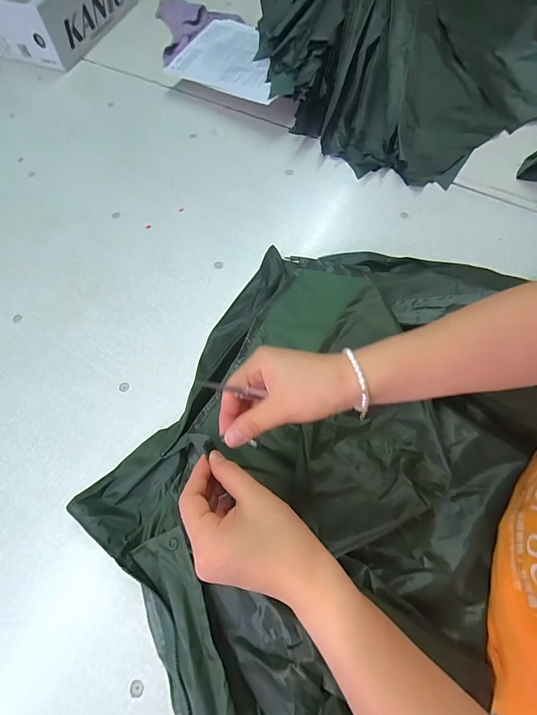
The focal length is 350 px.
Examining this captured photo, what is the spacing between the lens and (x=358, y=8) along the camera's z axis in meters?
0.659

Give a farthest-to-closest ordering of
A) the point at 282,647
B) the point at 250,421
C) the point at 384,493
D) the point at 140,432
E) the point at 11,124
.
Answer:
the point at 11,124 → the point at 140,432 → the point at 384,493 → the point at 282,647 → the point at 250,421

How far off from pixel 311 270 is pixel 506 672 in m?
0.498

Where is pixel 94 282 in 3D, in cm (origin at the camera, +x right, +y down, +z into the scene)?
(-28.7, -12.2, 55.1)

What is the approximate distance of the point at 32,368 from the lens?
49.8cm

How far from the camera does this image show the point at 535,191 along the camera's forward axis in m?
0.618

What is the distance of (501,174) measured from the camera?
0.625m

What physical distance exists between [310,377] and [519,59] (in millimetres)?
889

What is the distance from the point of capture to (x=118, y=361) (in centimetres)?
50.1

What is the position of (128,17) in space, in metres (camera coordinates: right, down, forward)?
(-0.349, -0.845, 0.824)

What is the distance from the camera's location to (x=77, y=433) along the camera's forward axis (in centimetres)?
46.1

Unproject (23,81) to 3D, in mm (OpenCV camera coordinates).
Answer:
(-585, -658, 779)

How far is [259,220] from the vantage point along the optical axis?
1.963 ft

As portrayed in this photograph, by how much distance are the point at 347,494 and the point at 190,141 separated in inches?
27.06

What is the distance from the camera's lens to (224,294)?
0.546 meters

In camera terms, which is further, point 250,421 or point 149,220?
point 149,220

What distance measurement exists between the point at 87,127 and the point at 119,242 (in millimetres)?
338

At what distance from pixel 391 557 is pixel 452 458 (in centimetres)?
14.0

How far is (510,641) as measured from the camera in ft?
1.146

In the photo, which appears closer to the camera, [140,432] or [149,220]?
[140,432]

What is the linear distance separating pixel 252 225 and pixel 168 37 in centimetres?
63.0

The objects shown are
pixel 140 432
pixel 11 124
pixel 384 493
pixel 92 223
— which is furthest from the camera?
pixel 11 124

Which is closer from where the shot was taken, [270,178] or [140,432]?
[140,432]
